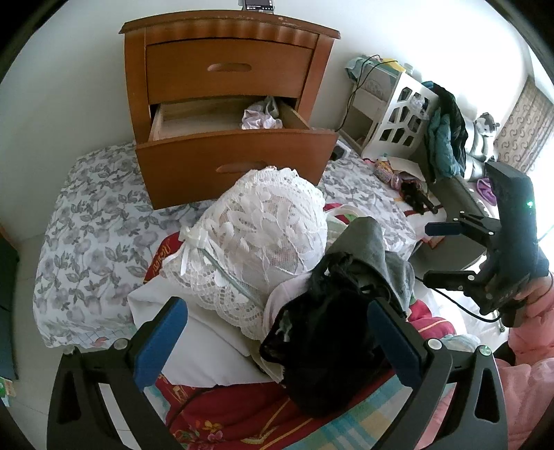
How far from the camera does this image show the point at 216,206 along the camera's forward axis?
0.145m

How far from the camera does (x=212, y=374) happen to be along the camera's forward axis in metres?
0.144

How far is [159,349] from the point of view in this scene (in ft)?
0.236

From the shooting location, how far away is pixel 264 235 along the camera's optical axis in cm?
14.3

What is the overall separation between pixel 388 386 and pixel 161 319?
0.546 ft

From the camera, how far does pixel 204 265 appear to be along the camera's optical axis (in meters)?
0.133

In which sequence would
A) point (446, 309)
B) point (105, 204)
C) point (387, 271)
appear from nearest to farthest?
point (387, 271) < point (105, 204) < point (446, 309)

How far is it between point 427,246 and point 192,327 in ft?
4.151

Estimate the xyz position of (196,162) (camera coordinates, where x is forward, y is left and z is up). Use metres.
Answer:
(0.335, 0.138, 0.131)

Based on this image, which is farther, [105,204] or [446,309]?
[446,309]

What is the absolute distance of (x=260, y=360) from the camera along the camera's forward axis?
0.168m

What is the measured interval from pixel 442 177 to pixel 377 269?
0.906 meters

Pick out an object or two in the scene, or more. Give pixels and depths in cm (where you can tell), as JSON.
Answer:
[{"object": "brown wooden nightstand", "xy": [222, 69], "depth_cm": 35.0}, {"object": "white lace bra", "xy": [263, 239]}, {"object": "grey-flowered bedsheet", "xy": [87, 225]}, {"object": "pink sleeve", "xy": [532, 329]}]

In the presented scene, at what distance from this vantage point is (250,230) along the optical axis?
14.3 cm

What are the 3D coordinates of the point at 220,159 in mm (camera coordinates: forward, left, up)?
(349, 98, 139)

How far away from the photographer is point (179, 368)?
0.466 feet

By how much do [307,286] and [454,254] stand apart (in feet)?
3.775

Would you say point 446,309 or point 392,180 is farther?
point 446,309
